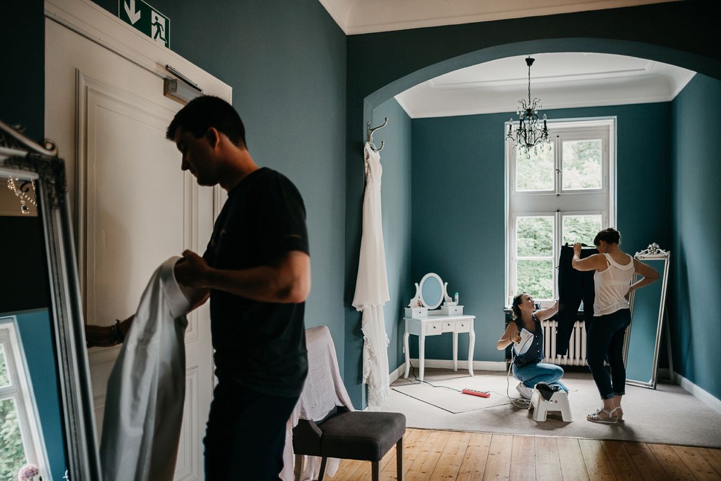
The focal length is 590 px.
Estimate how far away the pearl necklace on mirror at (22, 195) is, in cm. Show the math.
Edges: (23, 181), (23, 214)
True span ≈ 7.4 cm
Span in the image = 214 - 181 = 33 px
Distance from the camera = focal length × true span / span in the image = 590 × 7.4 / 33 = 132.3 cm
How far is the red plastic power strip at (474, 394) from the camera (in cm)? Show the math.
Edges: (461, 391), (490, 395)
True span ≈ 27.3 cm
Span in the image = √((490 - 461)² + (395 - 391)²) = 29 px
Distance from the camera = focal length × true span / span in the image = 590 × 27.3 / 29 = 555.4 cm
